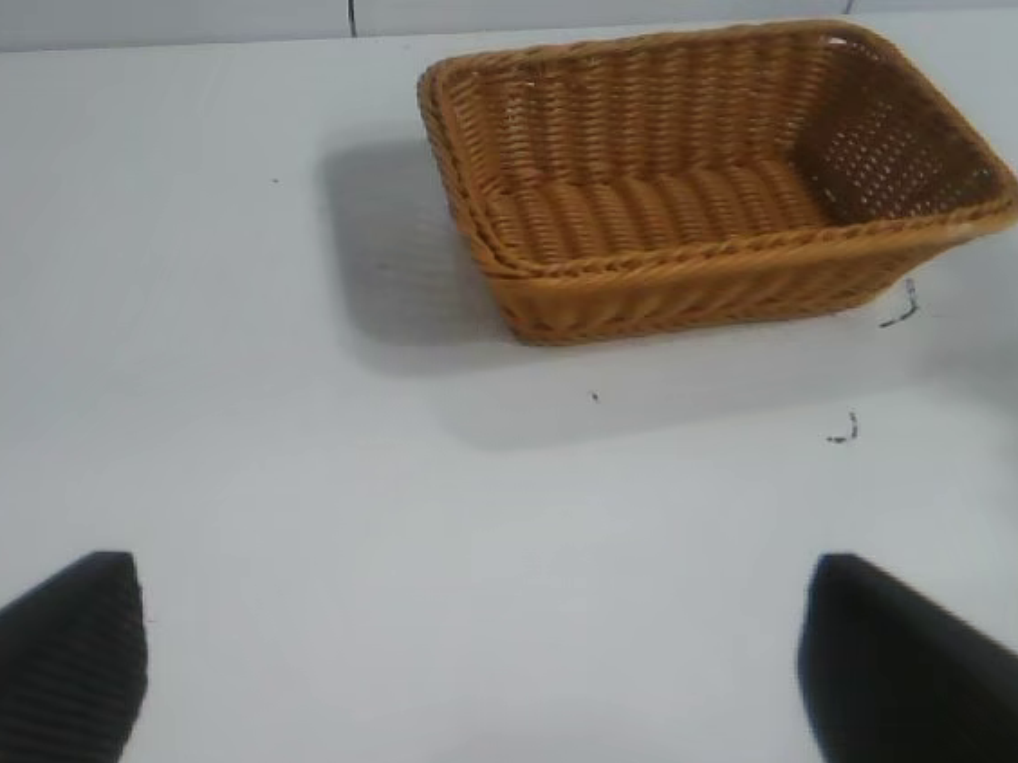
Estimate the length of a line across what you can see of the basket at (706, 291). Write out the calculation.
True size ≈ 25.6 cm
Edges: (450, 208), (990, 144)
Apparent size = √((990 - 450)² + (208 - 144)²) = 544 px
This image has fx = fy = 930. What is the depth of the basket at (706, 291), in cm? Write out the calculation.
Depth = focal length · true size / apparent size = 930 · 25.6 / 544 = 43.8 cm
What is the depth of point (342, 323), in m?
0.466
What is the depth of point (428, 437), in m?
0.424
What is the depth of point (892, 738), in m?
0.102
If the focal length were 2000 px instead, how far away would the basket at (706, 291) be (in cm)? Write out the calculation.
Depth = focal length · true size / apparent size = 2000 · 25.6 / 544 = 94.1 cm
